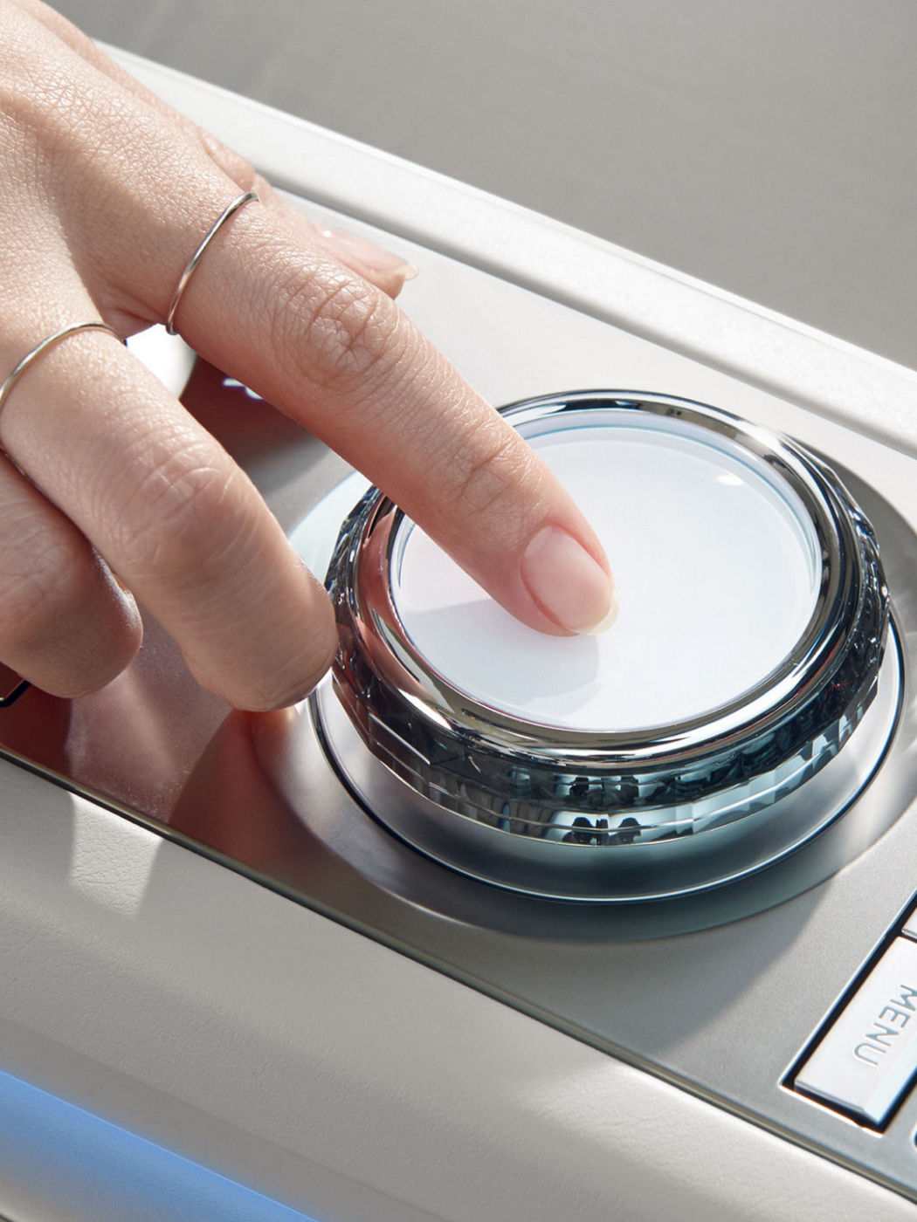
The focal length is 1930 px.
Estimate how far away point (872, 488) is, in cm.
23.5
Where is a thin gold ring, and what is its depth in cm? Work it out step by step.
Pixel: (201, 253)
Opposite edges: (165, 327), (246, 191)
Apparent span = sqrt((246 - 165)**2 + (327 - 191)**2) = 158 px
Physical span ~ 1.8 cm
Distance from the camera = focal length * physical span / apparent span = 1930 * 1.8 / 158 = 22.0 cm
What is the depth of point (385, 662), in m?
0.203
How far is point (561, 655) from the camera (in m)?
0.202
